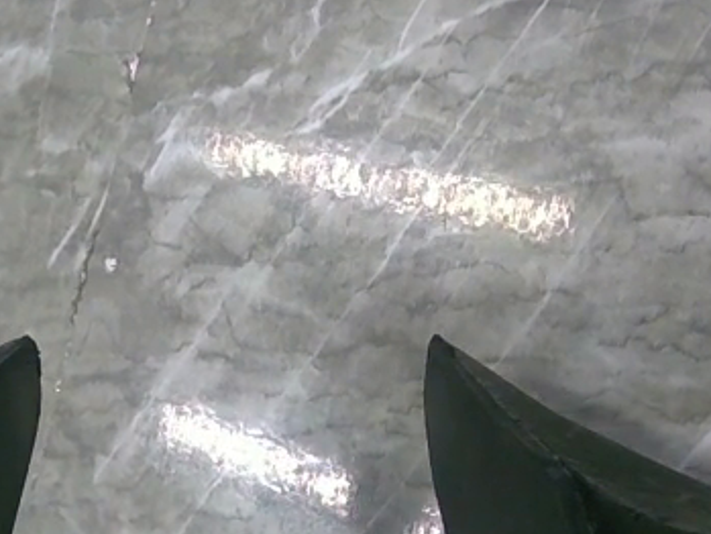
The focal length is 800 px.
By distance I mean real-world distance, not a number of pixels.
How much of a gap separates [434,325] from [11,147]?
144 millimetres

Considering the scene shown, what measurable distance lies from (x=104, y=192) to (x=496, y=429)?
0.496 feet

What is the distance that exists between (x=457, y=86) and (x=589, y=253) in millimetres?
48

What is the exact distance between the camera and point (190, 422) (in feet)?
0.67

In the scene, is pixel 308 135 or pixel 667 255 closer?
pixel 667 255

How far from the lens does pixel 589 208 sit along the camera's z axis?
173 millimetres

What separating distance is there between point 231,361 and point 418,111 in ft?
0.25

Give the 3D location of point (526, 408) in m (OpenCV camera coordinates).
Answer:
(0.023, 0.019, 0.113)

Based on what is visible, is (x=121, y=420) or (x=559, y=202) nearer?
(x=559, y=202)

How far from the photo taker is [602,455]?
9.6 cm

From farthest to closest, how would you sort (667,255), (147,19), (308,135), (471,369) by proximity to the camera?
(147,19), (308,135), (667,255), (471,369)

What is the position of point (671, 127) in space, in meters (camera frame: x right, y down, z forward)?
(0.063, -0.028, 0.168)

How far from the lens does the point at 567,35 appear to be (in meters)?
0.18

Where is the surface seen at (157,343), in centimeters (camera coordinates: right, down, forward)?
(-5.3, 2.0, 21.0)

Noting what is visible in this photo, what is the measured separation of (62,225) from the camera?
0.23 metres

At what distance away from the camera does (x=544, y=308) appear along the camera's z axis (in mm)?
174

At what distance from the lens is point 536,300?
17.5 cm

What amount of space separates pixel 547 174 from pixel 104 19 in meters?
0.14

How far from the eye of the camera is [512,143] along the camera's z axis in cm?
18.0

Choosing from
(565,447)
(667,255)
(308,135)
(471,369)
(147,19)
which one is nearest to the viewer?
(565,447)

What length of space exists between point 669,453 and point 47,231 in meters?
0.17

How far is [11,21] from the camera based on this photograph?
9.52 inches

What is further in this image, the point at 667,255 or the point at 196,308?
the point at 196,308
